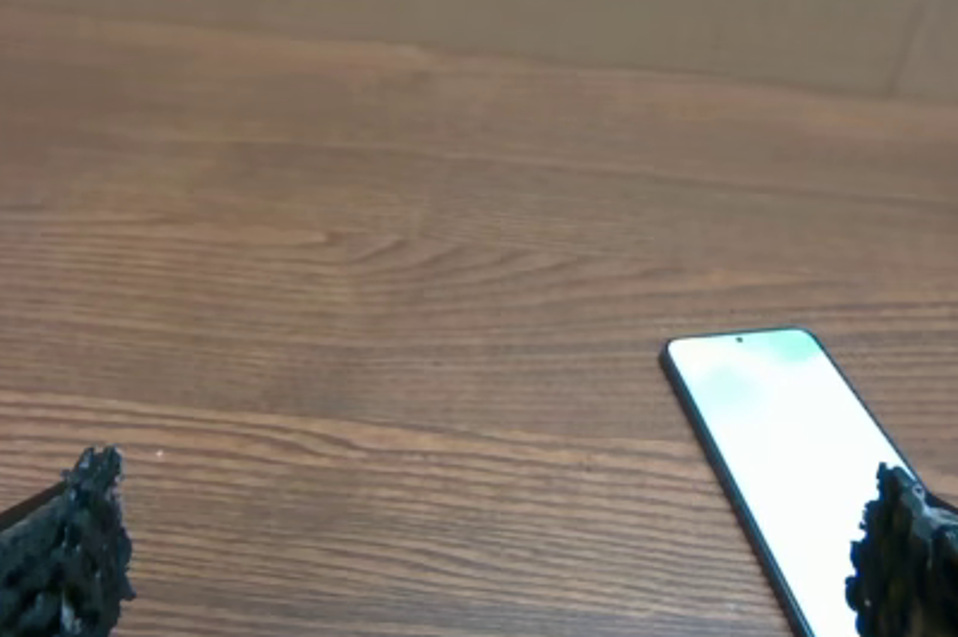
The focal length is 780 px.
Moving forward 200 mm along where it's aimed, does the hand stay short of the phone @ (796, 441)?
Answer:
no
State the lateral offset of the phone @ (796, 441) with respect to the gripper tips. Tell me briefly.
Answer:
To line the gripper up with the phone @ (796, 441), it needs to move 117 mm right.
